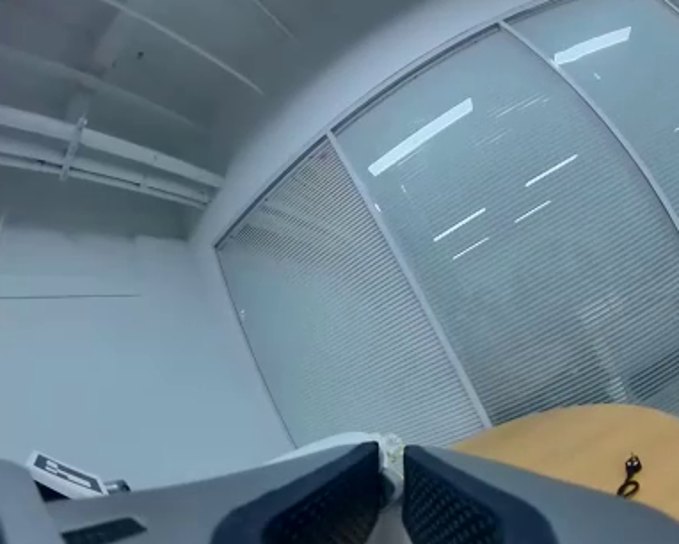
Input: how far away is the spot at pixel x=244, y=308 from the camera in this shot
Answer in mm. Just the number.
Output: 1574
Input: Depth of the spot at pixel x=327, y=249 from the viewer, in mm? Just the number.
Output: 1302
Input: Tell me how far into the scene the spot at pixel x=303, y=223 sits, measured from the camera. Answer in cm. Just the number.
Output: 139.6
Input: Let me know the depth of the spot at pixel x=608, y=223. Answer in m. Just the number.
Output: 0.678
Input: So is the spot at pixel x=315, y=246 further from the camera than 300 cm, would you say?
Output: nope
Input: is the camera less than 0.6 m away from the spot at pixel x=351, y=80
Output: nope
